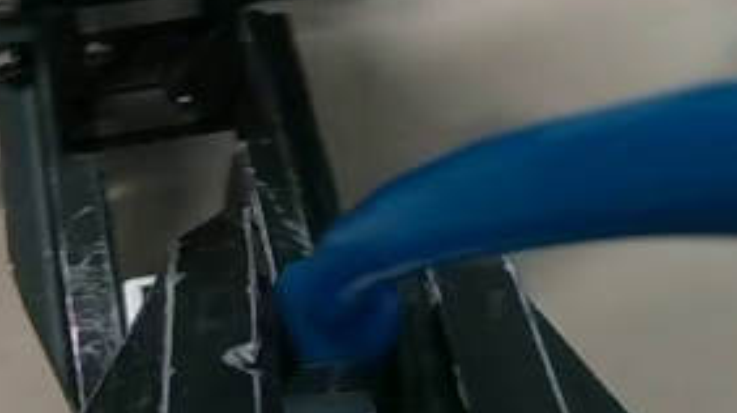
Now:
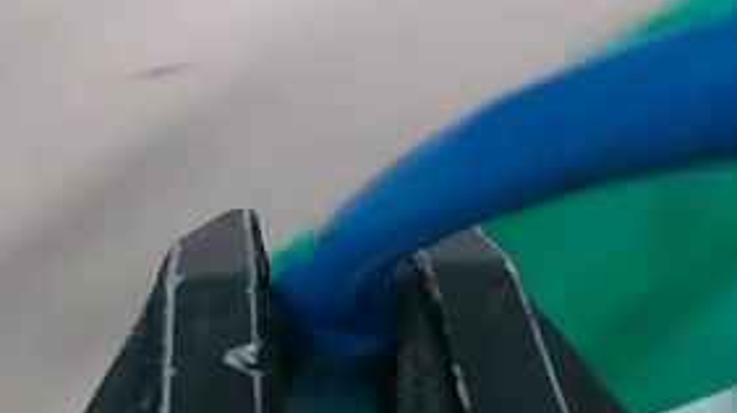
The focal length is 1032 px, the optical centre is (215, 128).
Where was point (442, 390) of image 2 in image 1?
on the gripper
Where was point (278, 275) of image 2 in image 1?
on the gripper
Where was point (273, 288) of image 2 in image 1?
on the gripper
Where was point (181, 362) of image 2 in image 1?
on the gripper
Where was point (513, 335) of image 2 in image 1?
on the gripper
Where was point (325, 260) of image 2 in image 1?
on the gripper
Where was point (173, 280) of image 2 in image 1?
on the gripper
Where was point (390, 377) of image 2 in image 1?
on the gripper
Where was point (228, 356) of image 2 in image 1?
on the gripper
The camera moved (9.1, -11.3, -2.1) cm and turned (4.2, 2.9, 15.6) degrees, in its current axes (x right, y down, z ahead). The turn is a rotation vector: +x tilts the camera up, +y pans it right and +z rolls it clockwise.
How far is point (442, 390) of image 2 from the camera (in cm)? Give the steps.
In image 1: it moves with the camera, so can't triangulate
Depth ≈ 6.8 cm
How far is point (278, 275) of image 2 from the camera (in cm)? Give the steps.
In image 1: it moves with the camera, so can't triangulate
Depth ≈ 8.1 cm
